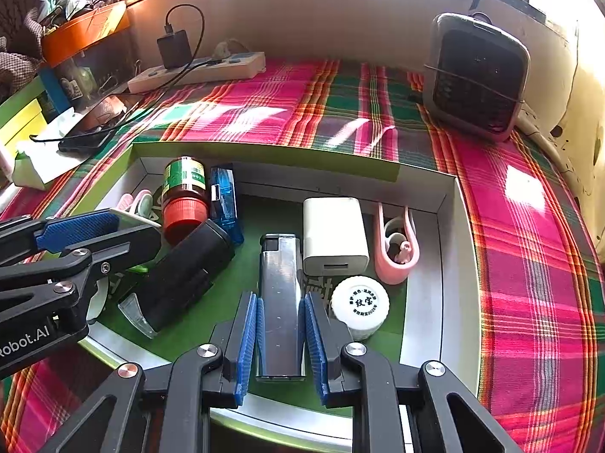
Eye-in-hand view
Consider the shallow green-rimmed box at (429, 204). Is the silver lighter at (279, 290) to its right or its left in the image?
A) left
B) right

A)

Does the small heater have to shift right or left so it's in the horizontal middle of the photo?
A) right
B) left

B)

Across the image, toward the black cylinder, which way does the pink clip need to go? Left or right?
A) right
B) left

B)

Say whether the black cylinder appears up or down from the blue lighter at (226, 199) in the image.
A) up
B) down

B)

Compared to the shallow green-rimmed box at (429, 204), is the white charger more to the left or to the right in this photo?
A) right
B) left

B)

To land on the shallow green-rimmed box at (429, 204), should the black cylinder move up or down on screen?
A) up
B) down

A)

